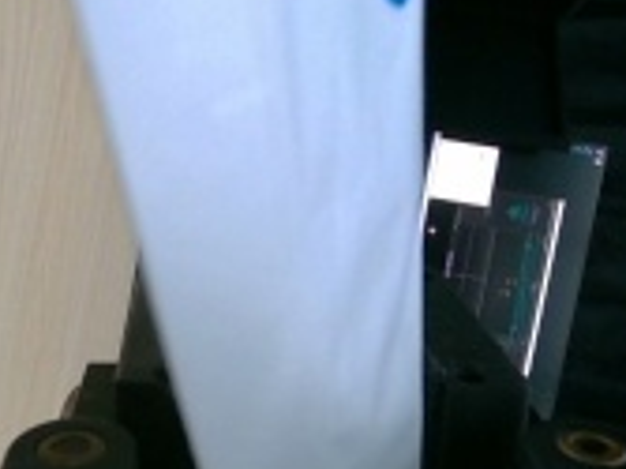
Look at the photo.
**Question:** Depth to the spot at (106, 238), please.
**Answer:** 473mm

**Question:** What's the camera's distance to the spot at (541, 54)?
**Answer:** 1876mm

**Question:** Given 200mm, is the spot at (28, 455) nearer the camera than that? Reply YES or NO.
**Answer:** YES

